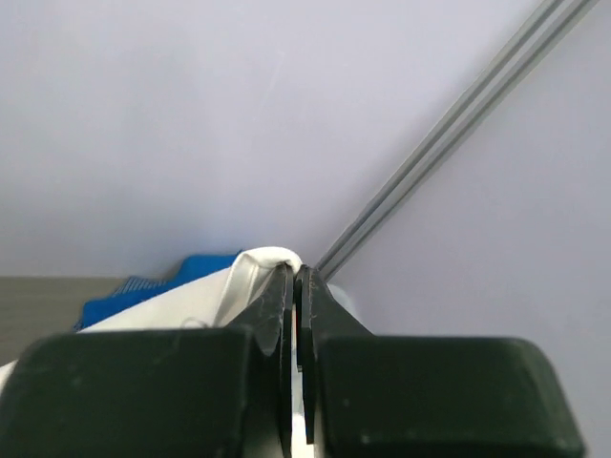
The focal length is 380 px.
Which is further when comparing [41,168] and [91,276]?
[91,276]

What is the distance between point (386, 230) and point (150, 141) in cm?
37.5

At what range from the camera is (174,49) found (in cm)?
34.7

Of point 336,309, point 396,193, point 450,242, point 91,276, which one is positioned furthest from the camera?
point 91,276

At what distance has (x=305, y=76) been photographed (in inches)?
15.80

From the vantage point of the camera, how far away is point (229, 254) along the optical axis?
653mm

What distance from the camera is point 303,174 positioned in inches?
20.70

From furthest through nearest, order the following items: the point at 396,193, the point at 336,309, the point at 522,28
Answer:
the point at 396,193 → the point at 522,28 → the point at 336,309

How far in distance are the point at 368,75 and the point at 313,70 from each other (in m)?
0.065

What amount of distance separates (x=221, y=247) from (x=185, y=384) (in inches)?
24.24

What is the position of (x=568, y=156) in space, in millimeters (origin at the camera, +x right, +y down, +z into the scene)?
(269, -74, 381)

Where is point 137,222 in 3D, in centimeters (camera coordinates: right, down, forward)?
(-24.1, -0.8, 53.1)

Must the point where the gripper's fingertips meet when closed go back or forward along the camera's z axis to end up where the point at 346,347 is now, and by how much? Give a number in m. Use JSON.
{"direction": "back", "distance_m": 0.116}

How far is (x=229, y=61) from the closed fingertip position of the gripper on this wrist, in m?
0.295

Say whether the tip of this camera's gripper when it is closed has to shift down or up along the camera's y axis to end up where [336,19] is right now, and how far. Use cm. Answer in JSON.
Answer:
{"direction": "up", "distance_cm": 21.9}

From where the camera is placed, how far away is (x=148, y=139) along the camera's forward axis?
0.422 metres

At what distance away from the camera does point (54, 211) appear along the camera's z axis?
477 mm

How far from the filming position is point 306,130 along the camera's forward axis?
463mm

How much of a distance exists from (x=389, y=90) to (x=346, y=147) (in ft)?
0.308

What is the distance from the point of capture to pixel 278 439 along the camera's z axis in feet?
0.230

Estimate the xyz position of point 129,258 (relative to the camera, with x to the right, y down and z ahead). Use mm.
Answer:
(-284, 47, 595)

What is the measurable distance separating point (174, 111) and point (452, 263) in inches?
15.31

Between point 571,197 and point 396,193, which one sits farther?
point 396,193

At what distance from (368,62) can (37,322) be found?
57.9cm

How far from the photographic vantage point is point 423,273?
53.7cm

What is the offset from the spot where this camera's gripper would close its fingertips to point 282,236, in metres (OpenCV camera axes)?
(-0.040, -0.005, 0.494)
